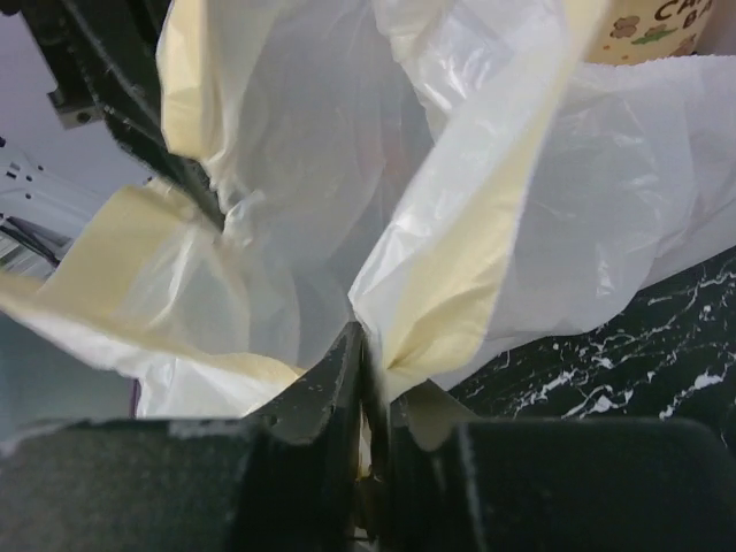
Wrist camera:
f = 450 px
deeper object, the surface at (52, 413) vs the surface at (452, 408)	The surface at (52, 413)
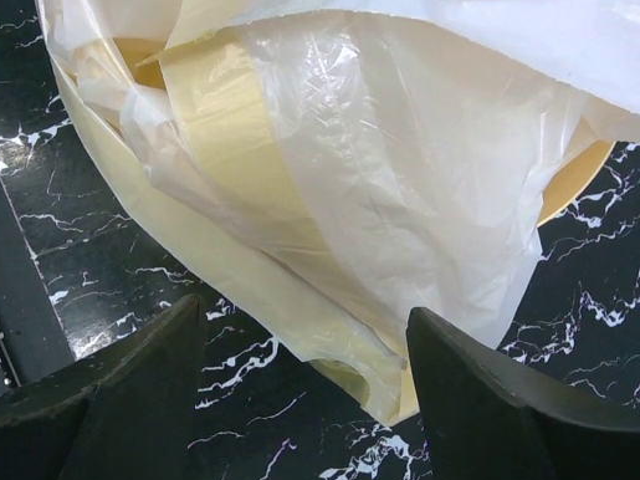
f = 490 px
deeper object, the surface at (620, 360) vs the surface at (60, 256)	The surface at (620, 360)
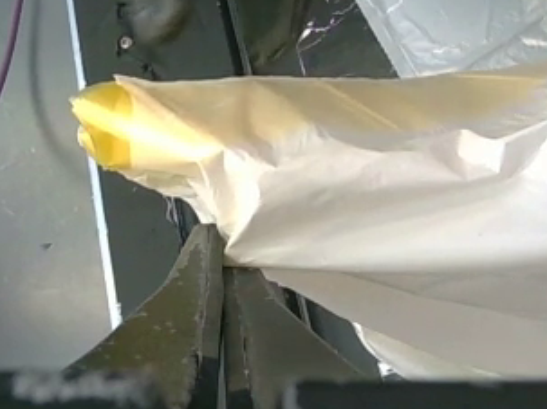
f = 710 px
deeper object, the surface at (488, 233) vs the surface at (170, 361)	The surface at (488, 233)
